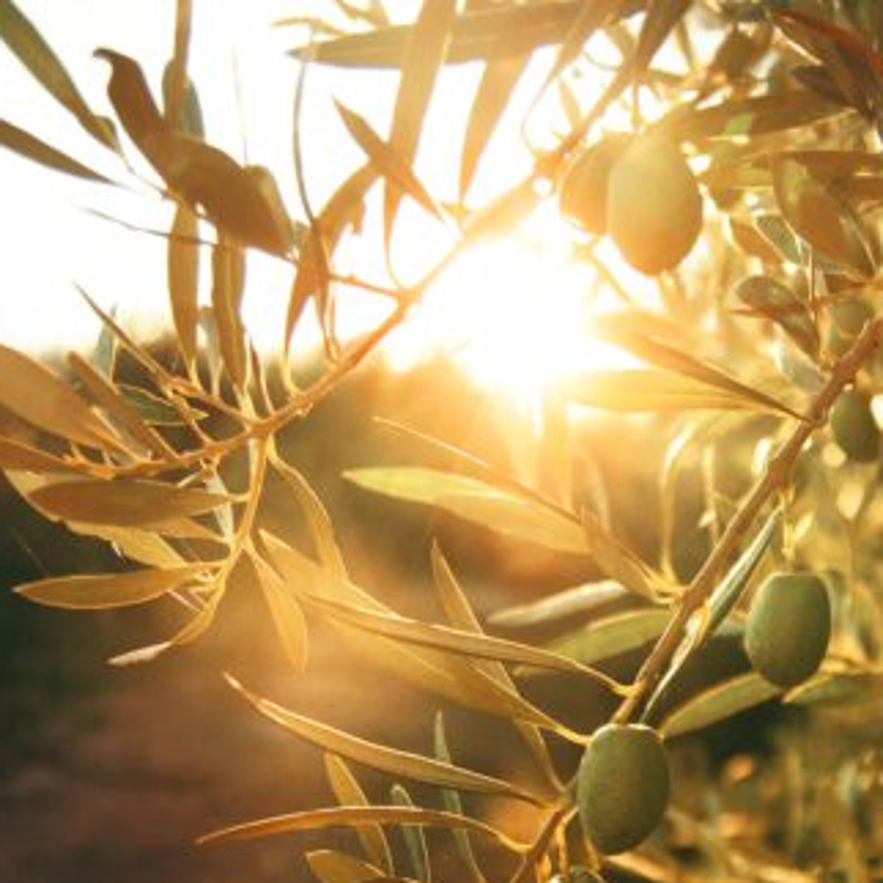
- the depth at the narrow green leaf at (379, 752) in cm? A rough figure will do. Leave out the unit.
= 26
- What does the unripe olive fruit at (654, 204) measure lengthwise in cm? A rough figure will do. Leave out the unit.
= 2
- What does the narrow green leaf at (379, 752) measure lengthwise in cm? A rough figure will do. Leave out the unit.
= 6
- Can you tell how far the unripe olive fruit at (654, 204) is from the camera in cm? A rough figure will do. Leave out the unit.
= 24
